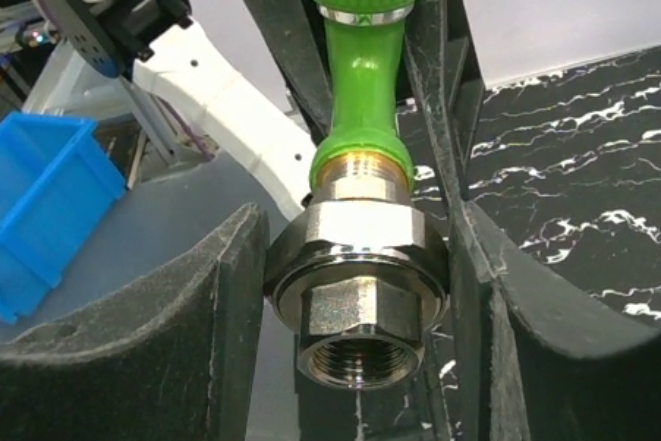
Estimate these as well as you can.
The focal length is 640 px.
**Question:** Would you mind estimating how wide the silver hexagonal threaded fitting at pixel column 358, row 252 is? Tell me briefly.
**Answer:** Maybe 3.8 cm.

